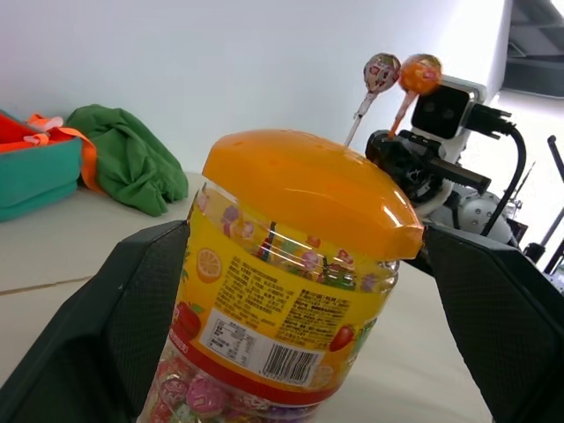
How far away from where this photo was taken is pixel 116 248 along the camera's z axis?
7.3 cm

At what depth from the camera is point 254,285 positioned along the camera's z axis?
14.4cm

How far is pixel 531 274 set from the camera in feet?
0.216

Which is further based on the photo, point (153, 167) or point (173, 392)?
point (153, 167)

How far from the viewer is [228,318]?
15.1 centimetres

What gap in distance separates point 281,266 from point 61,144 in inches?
17.26

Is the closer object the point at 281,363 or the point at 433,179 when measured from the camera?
the point at 281,363

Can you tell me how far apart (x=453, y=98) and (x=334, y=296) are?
242 millimetres

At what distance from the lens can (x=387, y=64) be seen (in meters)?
0.228

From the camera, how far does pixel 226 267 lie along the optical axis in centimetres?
14.7

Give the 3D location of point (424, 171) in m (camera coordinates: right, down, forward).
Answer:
(0.114, -0.034, 0.274)

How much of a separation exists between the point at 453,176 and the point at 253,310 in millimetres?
200

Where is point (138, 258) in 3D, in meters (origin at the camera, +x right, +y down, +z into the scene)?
(-0.028, 0.009, 0.069)

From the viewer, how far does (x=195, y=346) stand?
16.1 centimetres

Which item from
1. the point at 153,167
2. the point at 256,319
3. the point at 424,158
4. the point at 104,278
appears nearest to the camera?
the point at 104,278

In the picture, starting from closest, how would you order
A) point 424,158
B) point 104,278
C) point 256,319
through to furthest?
point 104,278
point 256,319
point 424,158

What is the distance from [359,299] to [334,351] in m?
0.029

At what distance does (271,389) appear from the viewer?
0.157 metres

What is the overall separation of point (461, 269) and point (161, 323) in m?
0.070

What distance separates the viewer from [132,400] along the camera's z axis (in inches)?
2.56

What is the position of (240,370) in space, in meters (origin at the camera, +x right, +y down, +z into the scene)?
(-0.018, 0.070, 0.155)

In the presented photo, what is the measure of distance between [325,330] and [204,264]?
0.059 metres

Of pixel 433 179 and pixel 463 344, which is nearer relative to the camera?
pixel 463 344
